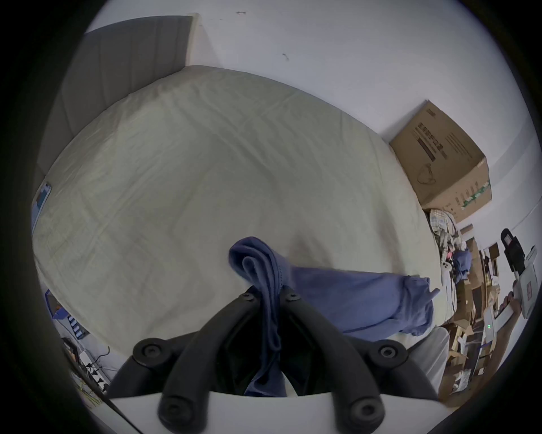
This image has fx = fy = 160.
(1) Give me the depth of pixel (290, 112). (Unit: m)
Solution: 0.50
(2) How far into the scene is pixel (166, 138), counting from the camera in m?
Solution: 0.28
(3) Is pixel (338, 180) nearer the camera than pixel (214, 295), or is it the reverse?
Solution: pixel (214, 295)
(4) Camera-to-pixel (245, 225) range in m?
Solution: 0.25
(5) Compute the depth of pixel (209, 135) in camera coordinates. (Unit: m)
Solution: 0.32
